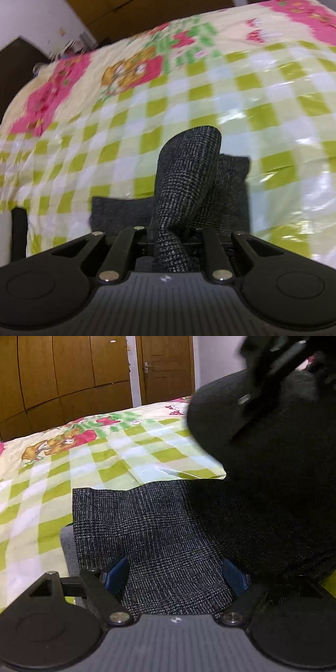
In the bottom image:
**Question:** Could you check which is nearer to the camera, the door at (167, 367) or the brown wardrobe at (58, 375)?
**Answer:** The brown wardrobe is in front.

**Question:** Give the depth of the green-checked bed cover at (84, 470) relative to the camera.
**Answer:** Maybe 0.35m.

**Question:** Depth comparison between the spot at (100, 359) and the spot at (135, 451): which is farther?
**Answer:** The spot at (100, 359), I'd say.

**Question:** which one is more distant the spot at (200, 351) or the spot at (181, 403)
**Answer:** Farther: the spot at (200, 351)

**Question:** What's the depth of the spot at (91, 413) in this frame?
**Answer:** Looks like 1.95m.

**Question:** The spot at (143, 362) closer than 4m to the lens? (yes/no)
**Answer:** Yes.

